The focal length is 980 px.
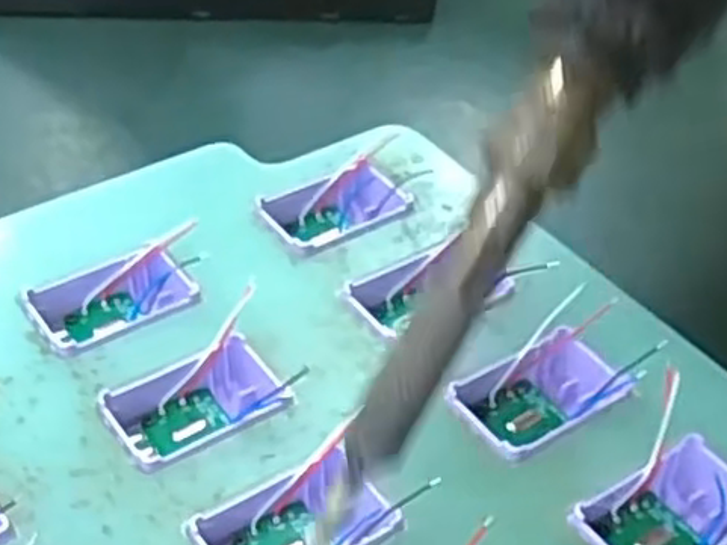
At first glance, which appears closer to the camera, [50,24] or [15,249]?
[15,249]

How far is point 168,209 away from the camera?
0.712 ft

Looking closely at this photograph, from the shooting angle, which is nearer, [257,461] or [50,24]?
[257,461]

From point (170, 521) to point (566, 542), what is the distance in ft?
0.21

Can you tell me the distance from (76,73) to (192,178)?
0.373 ft

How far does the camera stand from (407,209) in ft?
0.73

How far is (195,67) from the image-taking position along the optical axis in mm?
321

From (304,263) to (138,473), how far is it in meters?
0.06

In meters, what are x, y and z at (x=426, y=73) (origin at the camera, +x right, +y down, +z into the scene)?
(0.019, -0.061, 0.323)

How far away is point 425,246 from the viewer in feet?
0.71

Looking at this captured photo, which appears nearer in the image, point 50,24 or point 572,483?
point 572,483

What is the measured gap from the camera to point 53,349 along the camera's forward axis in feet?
0.59

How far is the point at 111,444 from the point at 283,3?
210 millimetres

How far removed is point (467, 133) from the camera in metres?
0.31

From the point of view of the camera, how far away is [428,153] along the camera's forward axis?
23.7cm

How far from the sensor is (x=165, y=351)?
0.18 metres

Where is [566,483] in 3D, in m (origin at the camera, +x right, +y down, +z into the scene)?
(0.035, 0.037, 0.173)

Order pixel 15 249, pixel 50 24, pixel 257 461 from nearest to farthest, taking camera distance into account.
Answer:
1. pixel 257 461
2. pixel 15 249
3. pixel 50 24

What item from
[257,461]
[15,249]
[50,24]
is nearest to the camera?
[257,461]

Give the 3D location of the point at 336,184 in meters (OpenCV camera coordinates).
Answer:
(-0.007, -0.019, 0.231)

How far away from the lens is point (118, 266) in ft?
0.66
